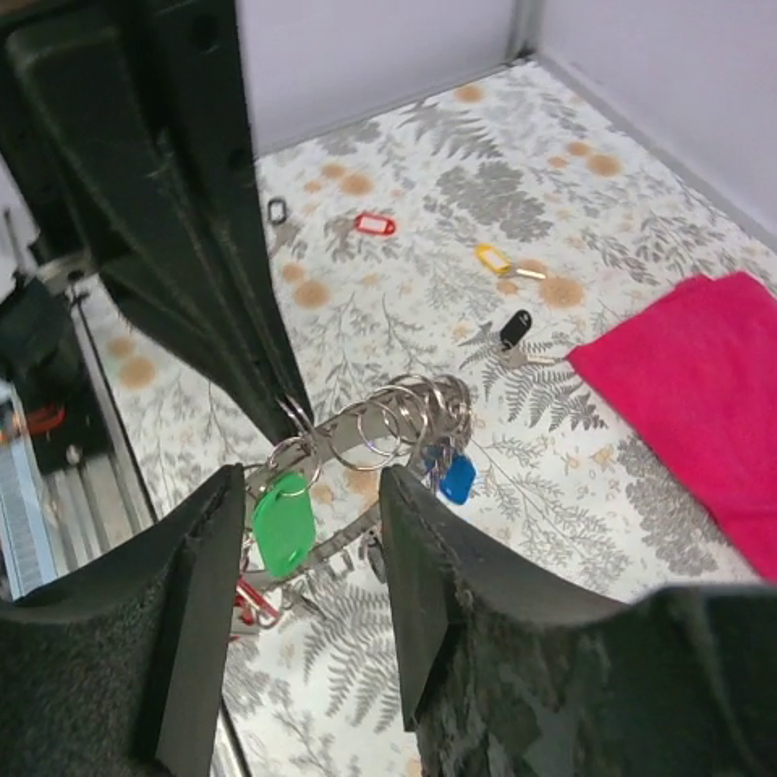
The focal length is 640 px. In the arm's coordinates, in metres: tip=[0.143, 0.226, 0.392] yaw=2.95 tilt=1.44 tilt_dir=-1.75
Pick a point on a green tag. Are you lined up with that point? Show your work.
Green tag: at (282, 523)
Spot straight below the gripper: (361, 697)
Offset right in the image ~ -0.015 m
Offset up in the image ~ 0.008 m
Image right, in the arm's axes = (cos(yaw), sin(yaw)) = (cos(2.95), sin(2.95)) = (-0.982, 0.190)
Image up, in the arm's axes = (-sin(yaw), cos(yaw)) = (-0.190, -0.982)
Move = offset right * image right + offset up * image up = -0.015 * (-0.982, 0.190) + 0.008 * (-0.190, -0.982) = (0.013, -0.011) m
Goal = tip + move = (0.143, 0.226) + (0.013, -0.011) = (0.156, 0.215) m
Length of the move = sqrt(0.013**2 + (-0.011)**2) = 0.017 m
Lined up (within 0.02 m)? 0.017 < 0.02, so yes
